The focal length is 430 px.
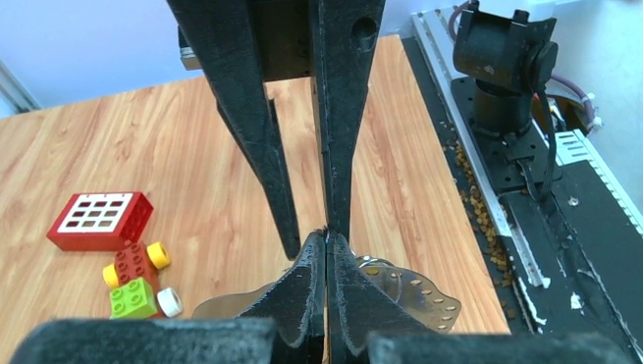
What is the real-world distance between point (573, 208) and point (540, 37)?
0.540ft

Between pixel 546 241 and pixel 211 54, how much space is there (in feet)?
1.225

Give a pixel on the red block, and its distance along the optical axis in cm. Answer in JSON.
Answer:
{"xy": [101, 219], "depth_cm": 47.8}

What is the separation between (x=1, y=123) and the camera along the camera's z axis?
2.431 feet

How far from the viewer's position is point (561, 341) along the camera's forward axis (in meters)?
0.033

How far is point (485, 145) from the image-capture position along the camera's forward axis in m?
0.476

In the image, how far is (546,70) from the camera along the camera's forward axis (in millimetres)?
397

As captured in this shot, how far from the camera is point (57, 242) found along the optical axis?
48.7cm

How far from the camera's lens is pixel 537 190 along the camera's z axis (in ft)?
1.384

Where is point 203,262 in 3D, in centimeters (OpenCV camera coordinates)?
(-12.5, 8.6, 45.2)

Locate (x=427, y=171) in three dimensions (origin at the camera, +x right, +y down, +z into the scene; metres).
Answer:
(0.120, -0.012, 0.476)

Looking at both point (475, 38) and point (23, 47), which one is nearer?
point (475, 38)

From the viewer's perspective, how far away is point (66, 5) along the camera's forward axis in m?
0.683

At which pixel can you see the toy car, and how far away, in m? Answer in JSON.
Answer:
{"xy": [138, 277], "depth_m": 0.419}

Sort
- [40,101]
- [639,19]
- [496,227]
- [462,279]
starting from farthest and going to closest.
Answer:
[40,101], [639,19], [496,227], [462,279]

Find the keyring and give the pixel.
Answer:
[413,294]

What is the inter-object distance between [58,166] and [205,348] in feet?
2.295

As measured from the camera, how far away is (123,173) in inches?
22.87

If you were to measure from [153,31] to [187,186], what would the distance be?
335 mm

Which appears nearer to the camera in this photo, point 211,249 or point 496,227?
point 496,227
